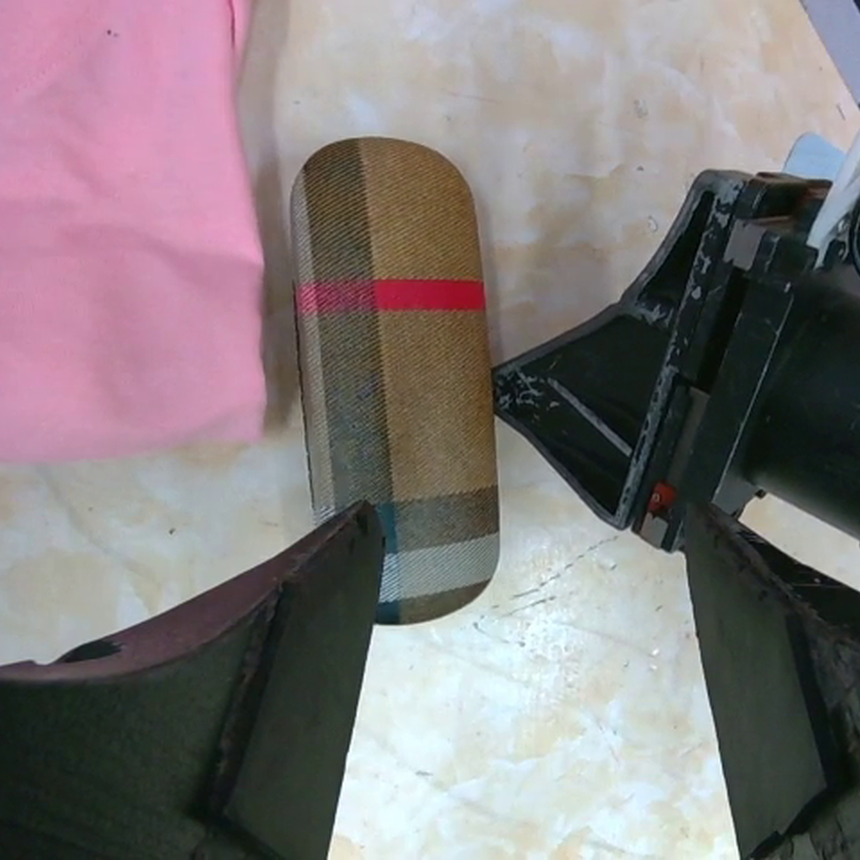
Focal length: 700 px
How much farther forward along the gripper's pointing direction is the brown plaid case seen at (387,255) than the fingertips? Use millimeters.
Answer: Roughly 99 mm ahead of the tips.
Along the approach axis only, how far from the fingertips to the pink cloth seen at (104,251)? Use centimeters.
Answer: 9.1 cm or so.
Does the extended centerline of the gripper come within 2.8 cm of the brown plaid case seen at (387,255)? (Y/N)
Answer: N
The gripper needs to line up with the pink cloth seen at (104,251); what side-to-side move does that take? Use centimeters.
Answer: Maybe 12.9 cm to the left.
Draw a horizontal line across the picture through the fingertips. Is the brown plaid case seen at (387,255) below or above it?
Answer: The brown plaid case seen at (387,255) appears above the fingertips in the picture.
